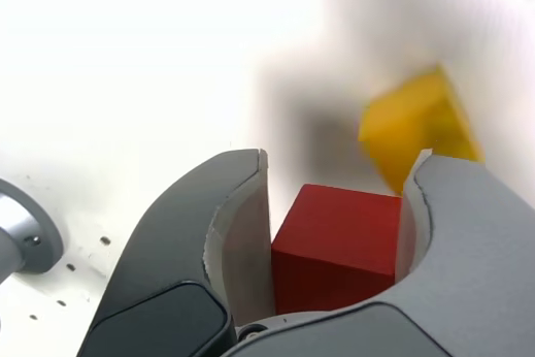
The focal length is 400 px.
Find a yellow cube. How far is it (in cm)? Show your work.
Position in the image: (413, 119)
Edges: (370, 156), (462, 112)
Span in pixels = √((462 - 370)² + (156 - 112)²) = 102 px
True span ≈ 4.1 cm
Depth = focal length · true span / span in pixels = 400 · 4.1 / 102 = 16.1 cm
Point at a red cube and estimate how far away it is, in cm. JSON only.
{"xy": [334, 248], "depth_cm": 12.7}
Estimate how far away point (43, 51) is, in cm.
24.4
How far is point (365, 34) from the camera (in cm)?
19.1
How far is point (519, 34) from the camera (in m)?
0.17
